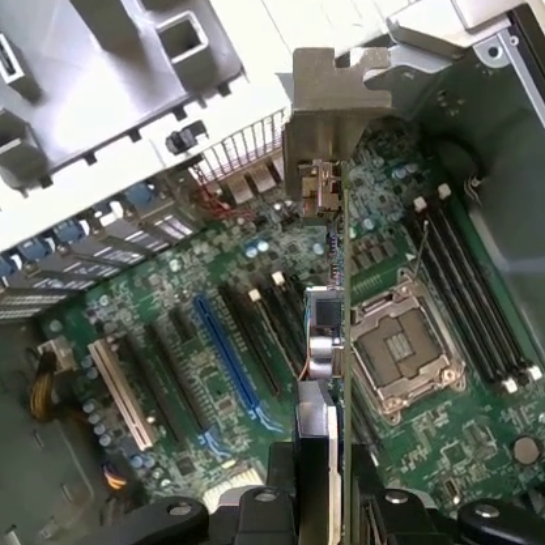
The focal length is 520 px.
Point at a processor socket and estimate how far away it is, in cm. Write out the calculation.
Location: (408, 360)
Edges: (374, 298), (424, 395)
Apparent size = √((424 - 374)² + (395 - 298)²) = 109 px
True size ≈ 8.0 cm
Depth = focal length × true size / apparent size = 520 × 8.0 / 109 = 38.2 cm
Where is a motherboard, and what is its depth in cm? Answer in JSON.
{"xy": [184, 346], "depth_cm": 38.3}
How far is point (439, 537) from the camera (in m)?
0.095
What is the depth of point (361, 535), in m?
0.120
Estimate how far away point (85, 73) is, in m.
0.395
